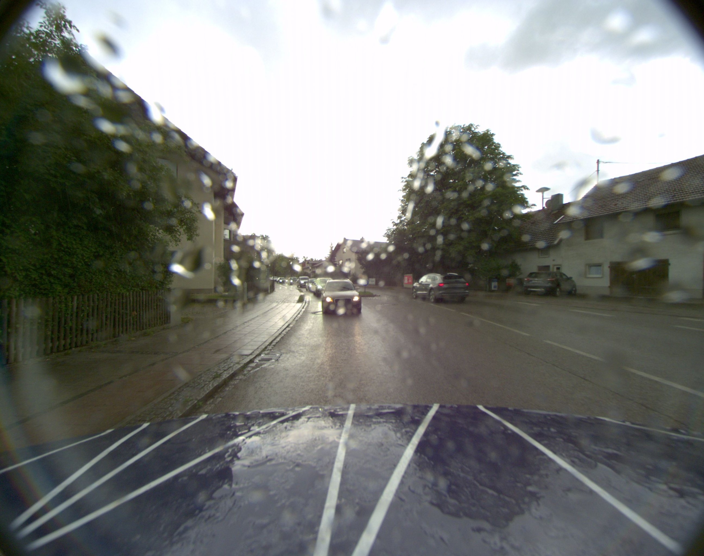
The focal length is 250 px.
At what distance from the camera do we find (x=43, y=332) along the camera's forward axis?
4149 millimetres

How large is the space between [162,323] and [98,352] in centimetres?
192

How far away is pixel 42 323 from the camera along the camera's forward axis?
13.6ft

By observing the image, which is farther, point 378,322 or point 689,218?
point 689,218

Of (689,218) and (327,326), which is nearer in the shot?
(327,326)

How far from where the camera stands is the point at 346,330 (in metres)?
7.73

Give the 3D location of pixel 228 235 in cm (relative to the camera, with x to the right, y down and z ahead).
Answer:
(-1074, -390, 2129)

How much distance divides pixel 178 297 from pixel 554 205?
29331 mm

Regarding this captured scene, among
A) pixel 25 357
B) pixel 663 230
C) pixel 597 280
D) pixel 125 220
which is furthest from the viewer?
pixel 597 280

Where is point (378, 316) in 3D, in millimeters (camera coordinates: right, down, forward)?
(1052, 1497, 10220)

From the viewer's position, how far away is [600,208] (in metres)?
16.9

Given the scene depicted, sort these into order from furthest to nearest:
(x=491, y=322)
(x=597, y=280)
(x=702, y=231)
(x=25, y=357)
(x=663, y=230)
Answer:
1. (x=597, y=280)
2. (x=663, y=230)
3. (x=702, y=231)
4. (x=491, y=322)
5. (x=25, y=357)

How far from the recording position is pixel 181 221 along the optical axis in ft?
21.1

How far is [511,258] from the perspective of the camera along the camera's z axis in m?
22.3

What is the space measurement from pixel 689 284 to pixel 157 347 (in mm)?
23807

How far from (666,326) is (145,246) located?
48.3ft

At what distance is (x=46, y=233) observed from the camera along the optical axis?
13.6ft

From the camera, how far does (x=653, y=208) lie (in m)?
13.8

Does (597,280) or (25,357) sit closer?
(25,357)

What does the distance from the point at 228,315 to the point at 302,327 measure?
434 cm

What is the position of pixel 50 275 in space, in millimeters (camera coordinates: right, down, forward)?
(-5243, -89, 4278)

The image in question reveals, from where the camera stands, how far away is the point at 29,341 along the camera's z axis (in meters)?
3.96

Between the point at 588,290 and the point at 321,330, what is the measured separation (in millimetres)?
19756
